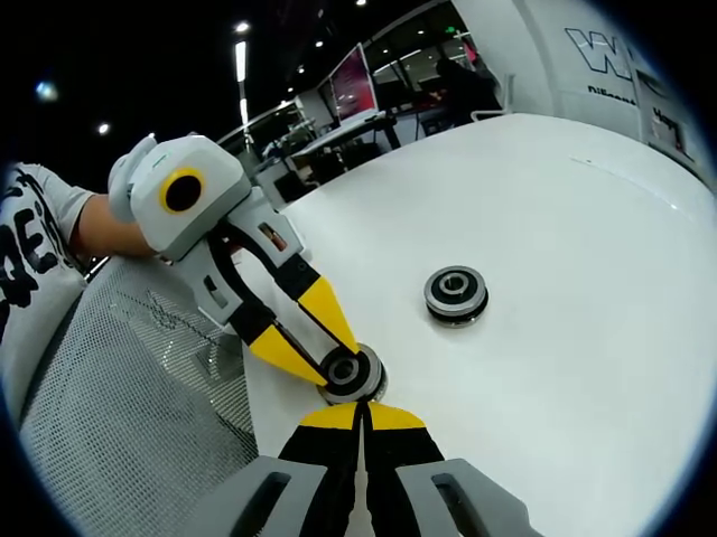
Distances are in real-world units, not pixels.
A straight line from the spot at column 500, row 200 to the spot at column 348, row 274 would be 0.194m long.
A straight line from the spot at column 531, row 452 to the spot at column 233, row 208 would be 0.216m long.
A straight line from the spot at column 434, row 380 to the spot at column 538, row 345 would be 0.068m long.
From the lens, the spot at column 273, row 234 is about 0.136m away.
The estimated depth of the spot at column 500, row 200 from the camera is 0.227m.
